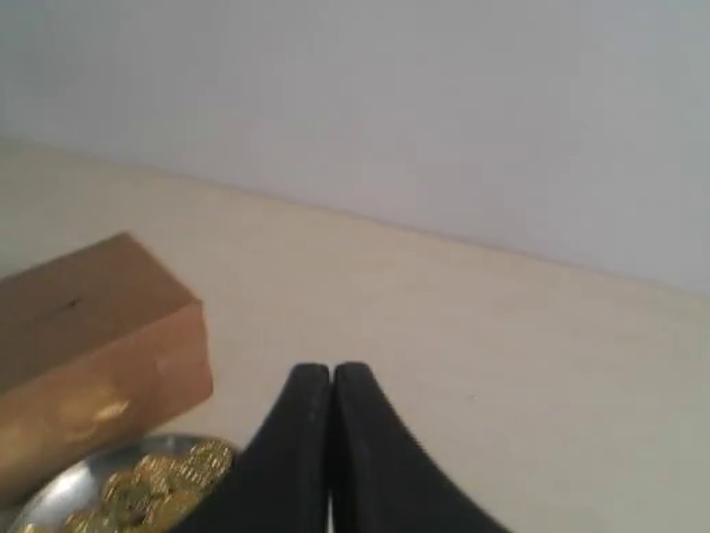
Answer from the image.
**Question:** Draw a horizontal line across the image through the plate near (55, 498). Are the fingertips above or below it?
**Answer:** In the image, the fingertips are above the plate near (55, 498).

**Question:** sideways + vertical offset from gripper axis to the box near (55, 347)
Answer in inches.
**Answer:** The alignment correction needed for the box near (55, 347) in the gripper's own frame is 7.3 inches to the left and 6.6 inches down.

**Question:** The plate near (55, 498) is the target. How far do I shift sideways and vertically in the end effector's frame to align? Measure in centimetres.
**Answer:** The gripper should go 18.9 centimetres to the left and 27.4 centimetres down.

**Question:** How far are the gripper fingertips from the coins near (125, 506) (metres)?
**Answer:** It's 0.415 metres.

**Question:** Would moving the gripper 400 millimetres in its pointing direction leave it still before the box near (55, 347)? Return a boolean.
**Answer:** false

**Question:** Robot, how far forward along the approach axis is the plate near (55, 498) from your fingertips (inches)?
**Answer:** Approximately 11.1 inches.

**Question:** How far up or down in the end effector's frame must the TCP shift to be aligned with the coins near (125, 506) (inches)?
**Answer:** The TCP, moving up or down in the gripper's frame to center on the coins near (125, 506), needs to go 10.9 inches down.

